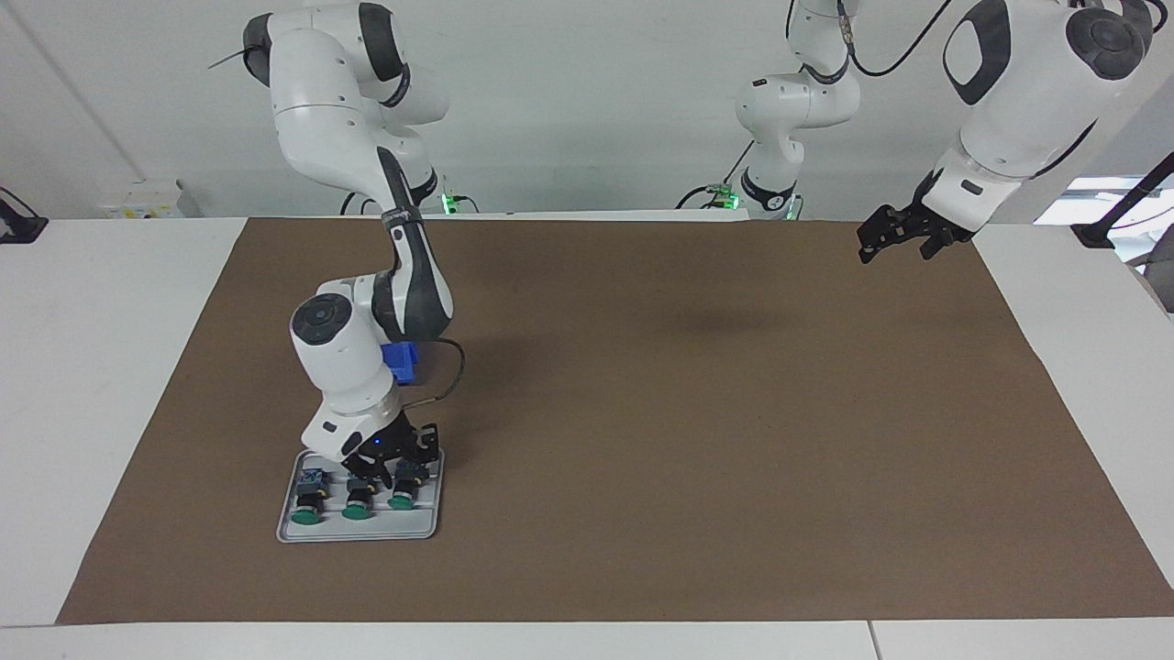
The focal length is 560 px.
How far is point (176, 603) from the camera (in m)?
0.788
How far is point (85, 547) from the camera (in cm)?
82.7
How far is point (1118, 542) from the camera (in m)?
0.864
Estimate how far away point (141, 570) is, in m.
0.810
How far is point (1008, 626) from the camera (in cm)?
79.3
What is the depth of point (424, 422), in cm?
95.8
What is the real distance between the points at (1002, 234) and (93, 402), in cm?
182.3
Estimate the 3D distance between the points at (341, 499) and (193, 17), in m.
1.362
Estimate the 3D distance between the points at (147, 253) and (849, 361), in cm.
141.0
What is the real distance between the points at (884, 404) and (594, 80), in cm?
118.0
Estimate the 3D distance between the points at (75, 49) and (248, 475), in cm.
140.4
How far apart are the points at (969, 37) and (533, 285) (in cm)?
78.0
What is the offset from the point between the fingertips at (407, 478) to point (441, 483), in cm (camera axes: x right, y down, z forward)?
5.1, 0.9, 0.8
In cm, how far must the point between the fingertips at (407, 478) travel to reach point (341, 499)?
10.2
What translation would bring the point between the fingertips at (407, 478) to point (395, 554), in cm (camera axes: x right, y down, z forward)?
-0.1, 9.7, -5.3
